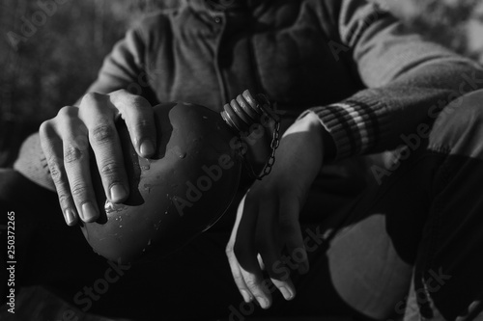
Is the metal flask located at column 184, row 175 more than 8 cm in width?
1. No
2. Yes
2
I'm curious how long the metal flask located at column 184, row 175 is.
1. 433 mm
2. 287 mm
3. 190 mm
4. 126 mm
3
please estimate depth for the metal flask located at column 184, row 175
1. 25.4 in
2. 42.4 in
1
